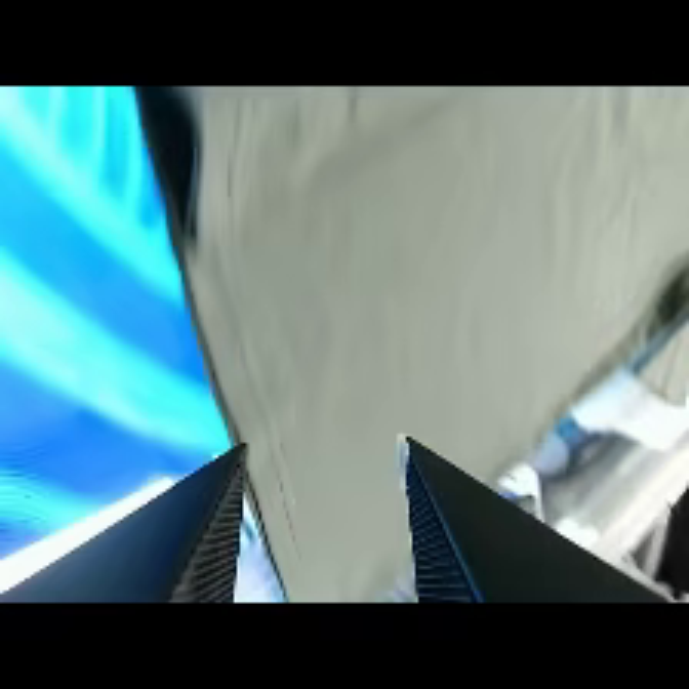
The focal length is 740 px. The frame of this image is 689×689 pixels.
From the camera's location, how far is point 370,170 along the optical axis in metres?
0.316

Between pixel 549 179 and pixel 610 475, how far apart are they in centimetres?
33.7

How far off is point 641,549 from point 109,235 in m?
0.707

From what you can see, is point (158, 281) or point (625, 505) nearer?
point (158, 281)

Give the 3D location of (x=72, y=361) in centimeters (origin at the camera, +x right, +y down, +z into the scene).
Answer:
(-8.2, 0.2, 24.4)

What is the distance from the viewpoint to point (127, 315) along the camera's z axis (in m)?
0.253

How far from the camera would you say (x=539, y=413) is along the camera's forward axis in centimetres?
53.4

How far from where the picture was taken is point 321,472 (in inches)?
14.52

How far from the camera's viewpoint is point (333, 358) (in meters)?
0.343

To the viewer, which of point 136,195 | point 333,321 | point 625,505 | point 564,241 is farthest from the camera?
point 625,505

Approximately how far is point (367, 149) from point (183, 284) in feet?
0.336

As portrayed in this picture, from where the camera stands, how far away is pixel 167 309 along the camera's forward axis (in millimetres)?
265

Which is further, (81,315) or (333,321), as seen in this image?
(333,321)

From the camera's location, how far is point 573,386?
1.832 ft

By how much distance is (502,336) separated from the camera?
45.2 cm

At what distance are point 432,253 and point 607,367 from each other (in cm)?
29.0

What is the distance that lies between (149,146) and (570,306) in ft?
1.140

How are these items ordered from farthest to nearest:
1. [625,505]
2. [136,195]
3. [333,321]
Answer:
[625,505]
[333,321]
[136,195]

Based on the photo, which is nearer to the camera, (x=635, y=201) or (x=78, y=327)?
(x=78, y=327)

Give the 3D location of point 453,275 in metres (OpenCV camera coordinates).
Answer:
(0.070, -0.043, 0.390)

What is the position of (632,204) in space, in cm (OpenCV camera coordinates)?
(21.2, -10.3, 50.3)

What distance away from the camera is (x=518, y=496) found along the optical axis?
562 mm

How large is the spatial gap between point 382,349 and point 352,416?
0.122ft
